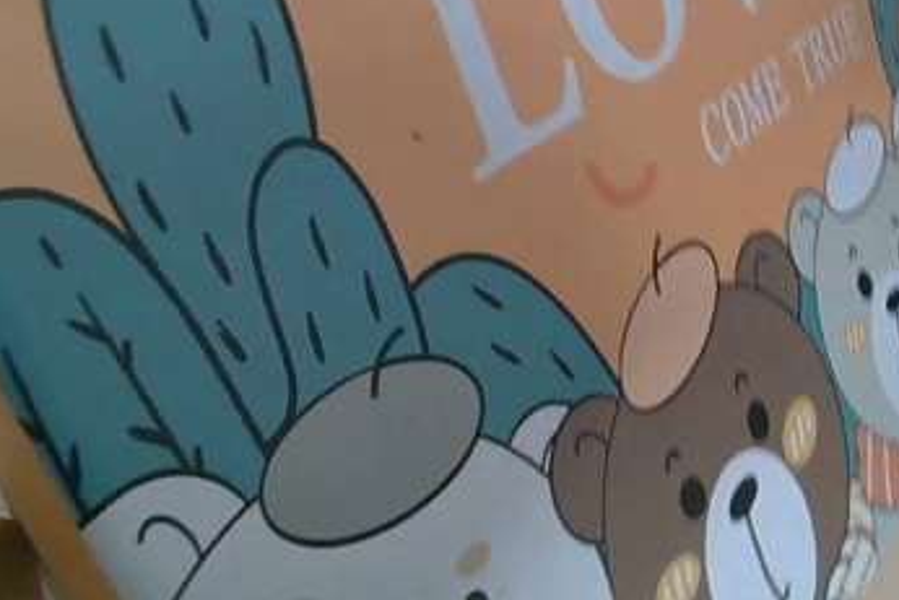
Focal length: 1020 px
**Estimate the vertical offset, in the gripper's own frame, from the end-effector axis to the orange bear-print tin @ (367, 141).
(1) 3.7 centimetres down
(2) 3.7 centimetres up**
(2)

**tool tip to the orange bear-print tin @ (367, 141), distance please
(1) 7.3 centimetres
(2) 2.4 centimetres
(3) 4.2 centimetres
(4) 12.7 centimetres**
(3)

